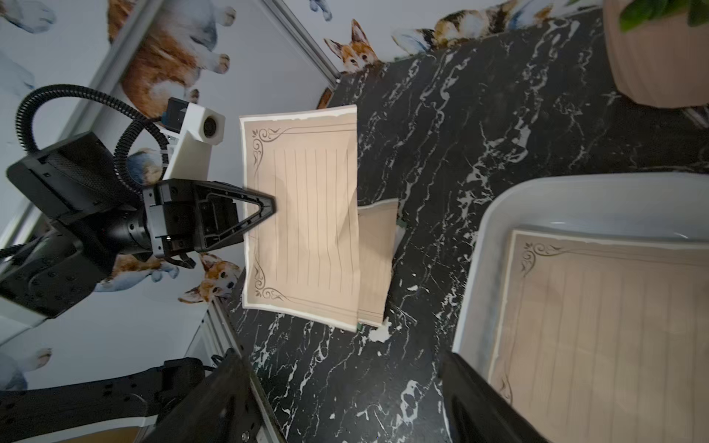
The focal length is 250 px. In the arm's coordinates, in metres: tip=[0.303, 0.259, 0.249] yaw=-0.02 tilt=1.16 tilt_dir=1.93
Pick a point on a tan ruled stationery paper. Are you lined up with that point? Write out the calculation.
Tan ruled stationery paper: at (301, 146)
Going straight down, the gripper lands at: (496, 382)
Error right in the picture: about -0.061 m
Error up in the picture: about 0.166 m
Picture right, in the arm's axes = (cos(yaw), sin(yaw)) = (cos(-0.02), sin(-0.02)) = (1.000, -0.020)
Picture up, in the arm's axes = (-sin(yaw), cos(yaw)) = (0.020, 1.000)
Move = error right * picture right + error up * picture up = -0.061 * (1.000, -0.020) + 0.166 * (0.020, 1.000) = (-0.058, 0.167) m
Goal = tip + move = (0.303, 0.259) + (-0.058, 0.167) = (0.245, 0.426) m
Distance to move = sqrt((-0.058)^2 + 0.167^2) = 0.177 m
Lined up (within 0.02 m)? 0.177 >= 0.02, so no
